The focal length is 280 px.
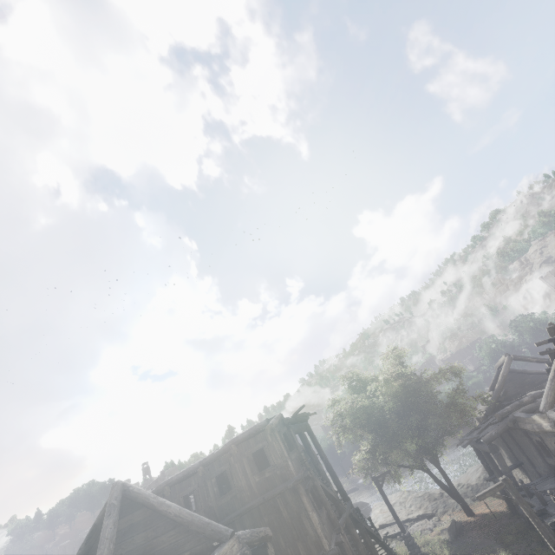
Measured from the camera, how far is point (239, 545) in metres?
9.11

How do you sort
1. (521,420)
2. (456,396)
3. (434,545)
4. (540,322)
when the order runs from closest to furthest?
1. (521,420)
2. (434,545)
3. (456,396)
4. (540,322)

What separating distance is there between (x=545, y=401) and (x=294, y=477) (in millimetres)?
12954

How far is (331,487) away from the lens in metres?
16.1

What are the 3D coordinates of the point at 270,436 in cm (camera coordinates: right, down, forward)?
(-38, 827, 1441)

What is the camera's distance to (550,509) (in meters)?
12.6

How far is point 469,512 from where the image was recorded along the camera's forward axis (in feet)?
69.7

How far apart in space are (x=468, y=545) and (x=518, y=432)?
7845mm

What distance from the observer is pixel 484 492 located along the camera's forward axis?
11711 millimetres

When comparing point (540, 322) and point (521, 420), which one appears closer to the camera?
point (521, 420)

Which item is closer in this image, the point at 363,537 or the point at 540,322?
the point at 363,537

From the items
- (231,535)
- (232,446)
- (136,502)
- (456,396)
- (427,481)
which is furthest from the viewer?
(427,481)

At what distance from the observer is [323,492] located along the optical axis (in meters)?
15.6

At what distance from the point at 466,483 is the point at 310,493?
2175 cm

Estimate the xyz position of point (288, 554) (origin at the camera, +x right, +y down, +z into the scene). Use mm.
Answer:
(478, 12215, 12234)

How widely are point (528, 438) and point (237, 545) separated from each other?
58.4ft

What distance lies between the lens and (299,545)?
12250 mm

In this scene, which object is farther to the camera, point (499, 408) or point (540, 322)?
point (540, 322)

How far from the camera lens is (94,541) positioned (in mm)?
10664

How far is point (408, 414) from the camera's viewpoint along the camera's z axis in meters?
25.2

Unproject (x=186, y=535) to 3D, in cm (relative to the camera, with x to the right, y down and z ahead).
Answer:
(-316, 890, 958)

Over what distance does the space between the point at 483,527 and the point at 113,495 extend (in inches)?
932

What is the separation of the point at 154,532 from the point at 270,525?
5.49 meters
